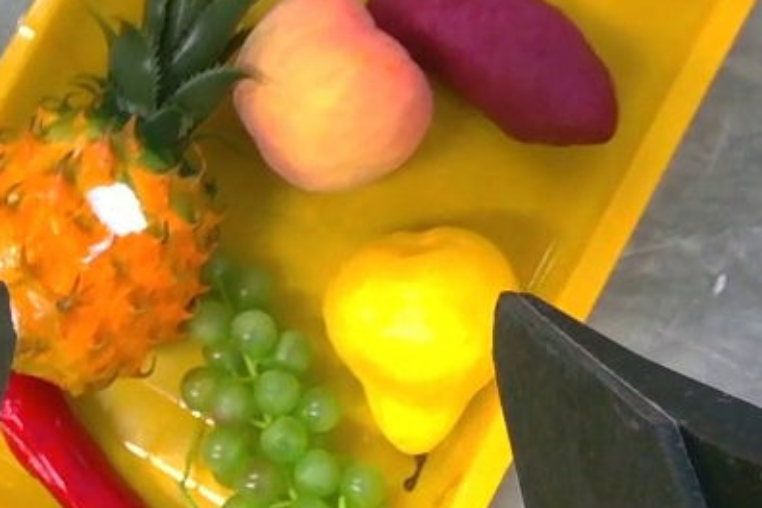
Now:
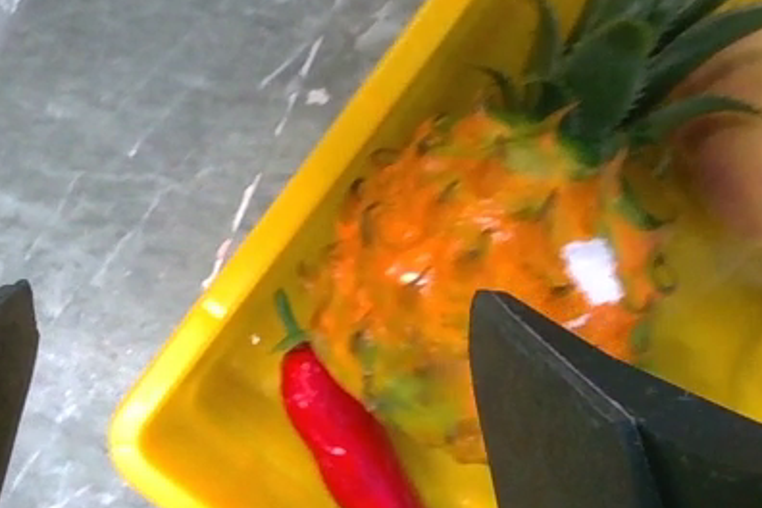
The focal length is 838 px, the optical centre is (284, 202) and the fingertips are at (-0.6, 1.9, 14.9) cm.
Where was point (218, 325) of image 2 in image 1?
out of view
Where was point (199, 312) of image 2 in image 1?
out of view
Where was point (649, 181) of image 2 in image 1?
[176, 139]
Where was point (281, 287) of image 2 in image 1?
out of view
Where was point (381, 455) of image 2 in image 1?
[52, 412]
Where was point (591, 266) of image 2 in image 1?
[115, 204]
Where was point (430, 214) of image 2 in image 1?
out of view
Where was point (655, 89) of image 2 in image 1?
[176, 71]
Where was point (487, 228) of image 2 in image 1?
[24, 185]
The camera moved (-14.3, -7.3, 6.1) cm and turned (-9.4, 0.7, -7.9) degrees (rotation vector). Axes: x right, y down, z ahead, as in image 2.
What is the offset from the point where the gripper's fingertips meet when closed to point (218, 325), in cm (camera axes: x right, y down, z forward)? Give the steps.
Same point in image 1: out of view, so can't triangulate
Depth by eye ≈ 26.7 cm
Right of the camera = (x − centre x) × depth ÷ focal length = (218 − 284) × 26.7 ÷ 838 = -2.1 cm
Down from the camera = (y − centre y) × depth ÷ focal length = (325 − 202) × 26.7 ÷ 838 = 3.9 cm
From the fingertips = (right, down, depth) − fingertips = (-2.1, 3.9, 26.7) − (-0.6, 1.9, 14.9) = (-1.5, 2.0, 11.8) cm
Between the fingers? no
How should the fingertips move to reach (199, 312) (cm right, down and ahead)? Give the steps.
Same point in image 1: out of view, so can't triangulate
Depth by eye ≈ 27.0 cm
Right of the camera = (x − centre x) × depth ÷ focal length = (199 − 284) × 27.0 ÷ 838 = -2.7 cm
Down from the camera = (y − centre y) × depth ÷ focal length = (312 − 202) × 27.0 ÷ 838 = 3.5 cm
From the fingertips = (right, down, depth) − fingertips = (-2.7, 3.5, 27.0) − (-0.6, 1.9, 14.9) = (-2.1, 1.6, 12.1) cm
Between the fingers? no
